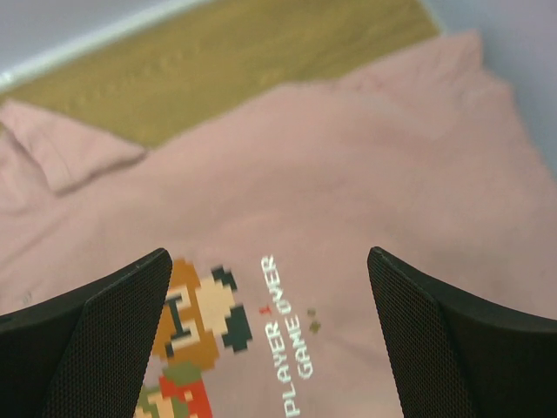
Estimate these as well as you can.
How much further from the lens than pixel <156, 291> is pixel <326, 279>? ~19.4 centimetres
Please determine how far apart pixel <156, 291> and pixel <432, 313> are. ~9.9 centimetres
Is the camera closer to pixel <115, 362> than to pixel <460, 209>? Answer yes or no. yes
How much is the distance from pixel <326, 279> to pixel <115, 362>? ~24.5 centimetres
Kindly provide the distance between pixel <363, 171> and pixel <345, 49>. ~15.0 centimetres
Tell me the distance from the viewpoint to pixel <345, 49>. ~38.8 centimetres
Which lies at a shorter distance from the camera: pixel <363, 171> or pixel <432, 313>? pixel <432, 313>
